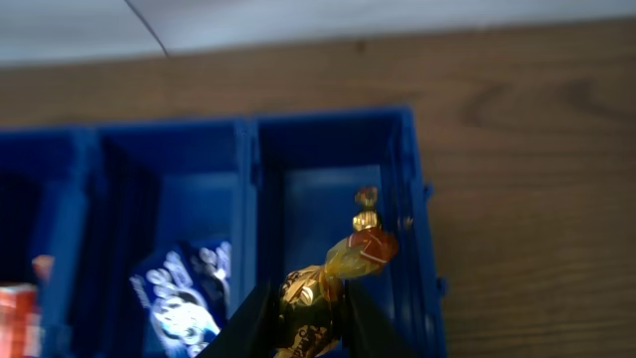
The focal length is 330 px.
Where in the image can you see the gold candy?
(363, 248)

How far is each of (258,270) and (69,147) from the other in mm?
159

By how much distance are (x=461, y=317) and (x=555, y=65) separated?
247 millimetres

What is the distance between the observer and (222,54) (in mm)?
319

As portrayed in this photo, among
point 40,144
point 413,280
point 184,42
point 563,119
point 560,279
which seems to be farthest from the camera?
point 184,42

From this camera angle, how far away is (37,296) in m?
0.214

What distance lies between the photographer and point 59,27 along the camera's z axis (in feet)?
0.913

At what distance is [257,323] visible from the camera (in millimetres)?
67

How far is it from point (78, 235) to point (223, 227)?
96 mm

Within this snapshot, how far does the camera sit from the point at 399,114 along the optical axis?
197mm

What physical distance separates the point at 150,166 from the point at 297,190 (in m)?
0.116

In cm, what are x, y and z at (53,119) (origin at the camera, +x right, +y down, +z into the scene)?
(-24.4, -5.8, 29.9)

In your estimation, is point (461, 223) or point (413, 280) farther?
point (461, 223)

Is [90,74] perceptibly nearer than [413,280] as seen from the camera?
No

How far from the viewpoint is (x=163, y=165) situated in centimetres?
25.1

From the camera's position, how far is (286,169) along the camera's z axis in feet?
0.880

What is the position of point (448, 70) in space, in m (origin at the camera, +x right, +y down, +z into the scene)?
(0.124, -0.105, 0.302)

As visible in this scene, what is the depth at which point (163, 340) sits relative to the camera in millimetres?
187
